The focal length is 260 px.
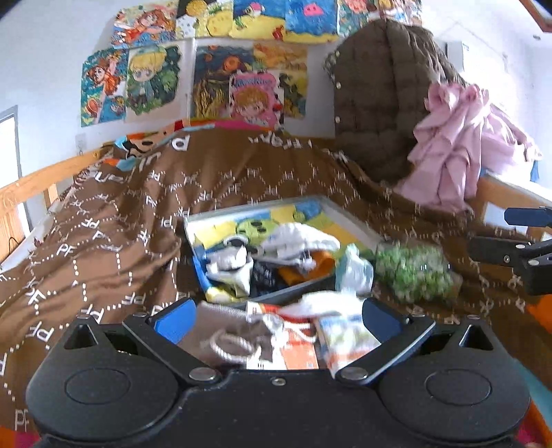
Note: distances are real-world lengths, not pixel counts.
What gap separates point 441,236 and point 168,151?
2.342ft

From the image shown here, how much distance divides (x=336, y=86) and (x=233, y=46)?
0.507 meters

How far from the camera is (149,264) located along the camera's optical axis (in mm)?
362

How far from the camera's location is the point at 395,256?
40.6 centimetres

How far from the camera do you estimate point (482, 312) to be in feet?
1.033

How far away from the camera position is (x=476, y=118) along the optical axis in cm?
49.7

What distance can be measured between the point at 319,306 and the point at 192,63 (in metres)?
1.125

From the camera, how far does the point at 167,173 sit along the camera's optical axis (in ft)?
1.935

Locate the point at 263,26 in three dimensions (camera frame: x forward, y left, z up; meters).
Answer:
(0.881, 0.073, 0.963)

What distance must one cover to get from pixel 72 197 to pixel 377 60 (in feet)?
3.360

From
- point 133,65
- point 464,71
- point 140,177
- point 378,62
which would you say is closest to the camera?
point 140,177

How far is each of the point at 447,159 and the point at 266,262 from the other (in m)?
0.516

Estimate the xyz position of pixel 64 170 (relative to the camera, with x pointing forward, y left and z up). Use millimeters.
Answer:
(546, 638, 200)

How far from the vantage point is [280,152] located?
28.40 inches

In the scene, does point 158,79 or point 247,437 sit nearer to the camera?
point 247,437

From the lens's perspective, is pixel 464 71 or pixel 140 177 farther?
pixel 464 71

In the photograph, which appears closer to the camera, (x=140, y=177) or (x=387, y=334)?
(x=387, y=334)

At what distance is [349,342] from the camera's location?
26.8cm

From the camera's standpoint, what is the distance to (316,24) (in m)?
0.913

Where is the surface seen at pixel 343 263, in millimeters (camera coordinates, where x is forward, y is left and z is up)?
(388, -99, -39)

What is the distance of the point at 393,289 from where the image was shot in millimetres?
396

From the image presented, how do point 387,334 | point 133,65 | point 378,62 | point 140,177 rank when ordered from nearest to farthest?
point 387,334, point 140,177, point 378,62, point 133,65

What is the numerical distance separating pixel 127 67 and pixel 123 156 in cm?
48.4
